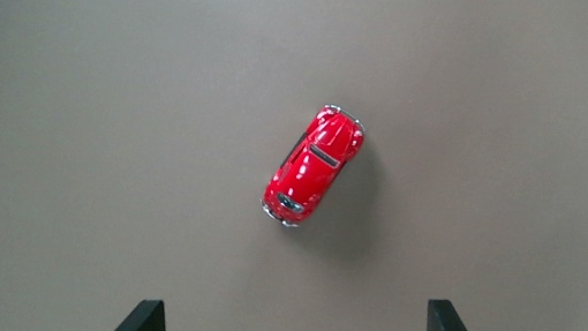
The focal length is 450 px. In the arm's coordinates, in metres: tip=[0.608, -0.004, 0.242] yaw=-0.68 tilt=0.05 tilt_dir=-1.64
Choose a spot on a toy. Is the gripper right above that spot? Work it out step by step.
Toy: pixel (313, 163)
Where the gripper would land: (306, 185)
Error right in the picture ≈ 0.006 m
Error up in the picture ≈ 0.019 m
Picture right, in the arm's axes = (cos(yaw), sin(yaw)) = (cos(-0.68), sin(-0.68)) = (0.778, -0.629)
Picture up, in the arm's axes = (-sin(yaw), cos(yaw)) = (0.629, 0.778)
Move = error right * picture right + error up * picture up = 0.006 * (0.778, -0.629) + 0.019 * (0.629, 0.778) = (0.017, 0.011) m
Target = tip + move = (0.608, -0.004) + (0.017, 0.011) = (0.625, 0.007) m
Distance to move = sqrt(0.017^2 + 0.011^2) = 0.02025 m
Lined up (within 0.02 m)? 0.02025 >= 0.02, so no
